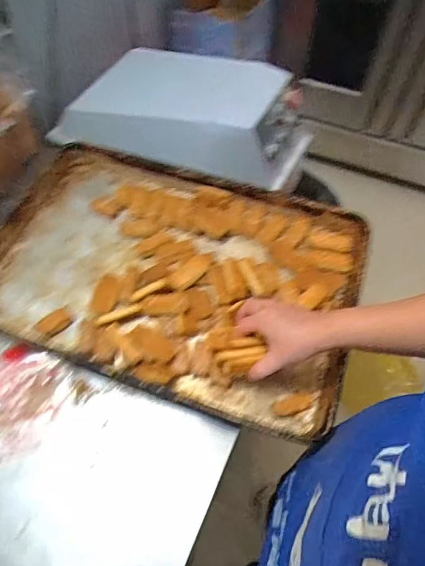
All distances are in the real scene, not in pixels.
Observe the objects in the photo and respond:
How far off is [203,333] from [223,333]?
38 mm

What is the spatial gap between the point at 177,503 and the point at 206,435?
0.313 ft

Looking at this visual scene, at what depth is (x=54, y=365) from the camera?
608 millimetres

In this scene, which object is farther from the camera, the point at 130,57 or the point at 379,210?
the point at 379,210

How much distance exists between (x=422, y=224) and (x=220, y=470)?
1.593 meters

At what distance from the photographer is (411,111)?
1.652 meters

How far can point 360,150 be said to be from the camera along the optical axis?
1778mm

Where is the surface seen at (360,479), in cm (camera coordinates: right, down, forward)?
(13.7, 18.1, 38.1)

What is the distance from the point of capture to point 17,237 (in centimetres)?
72.3

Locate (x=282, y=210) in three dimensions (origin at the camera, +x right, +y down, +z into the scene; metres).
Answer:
(0.125, -0.130, 0.746)

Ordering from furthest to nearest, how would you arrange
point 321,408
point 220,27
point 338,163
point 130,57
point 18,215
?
point 338,163
point 220,27
point 130,57
point 18,215
point 321,408

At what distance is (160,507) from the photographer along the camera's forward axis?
1.782ft

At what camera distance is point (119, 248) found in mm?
734

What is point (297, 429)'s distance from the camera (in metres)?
0.573

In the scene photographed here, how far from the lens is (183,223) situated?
0.747 meters

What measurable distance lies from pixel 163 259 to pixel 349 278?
0.309 meters

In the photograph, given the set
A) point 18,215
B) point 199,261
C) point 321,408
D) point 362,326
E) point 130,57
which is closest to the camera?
point 362,326

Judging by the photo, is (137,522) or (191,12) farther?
(191,12)

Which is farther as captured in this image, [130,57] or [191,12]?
[191,12]

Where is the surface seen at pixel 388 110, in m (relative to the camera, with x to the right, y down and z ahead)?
(0.686, -0.673, 1.654)

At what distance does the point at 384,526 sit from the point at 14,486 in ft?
1.481

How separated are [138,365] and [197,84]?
0.743 meters

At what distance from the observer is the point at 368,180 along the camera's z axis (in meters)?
1.844
